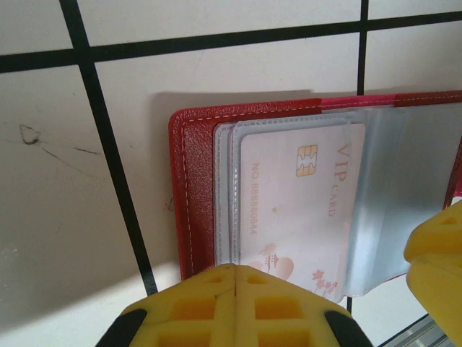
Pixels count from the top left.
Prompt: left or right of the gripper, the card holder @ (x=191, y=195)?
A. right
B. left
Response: B. left

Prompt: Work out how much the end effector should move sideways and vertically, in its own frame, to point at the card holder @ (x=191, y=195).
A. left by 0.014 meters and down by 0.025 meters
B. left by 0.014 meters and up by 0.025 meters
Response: B. left by 0.014 meters and up by 0.025 meters

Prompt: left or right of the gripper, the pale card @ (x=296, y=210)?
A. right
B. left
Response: A. right

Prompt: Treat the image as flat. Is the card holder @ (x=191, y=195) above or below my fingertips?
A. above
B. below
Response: A. above

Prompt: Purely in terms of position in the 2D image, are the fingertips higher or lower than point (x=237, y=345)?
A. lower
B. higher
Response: B. higher

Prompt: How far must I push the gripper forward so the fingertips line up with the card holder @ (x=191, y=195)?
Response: 0.011 meters

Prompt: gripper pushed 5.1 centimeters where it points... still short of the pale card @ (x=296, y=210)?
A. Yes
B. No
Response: B. No

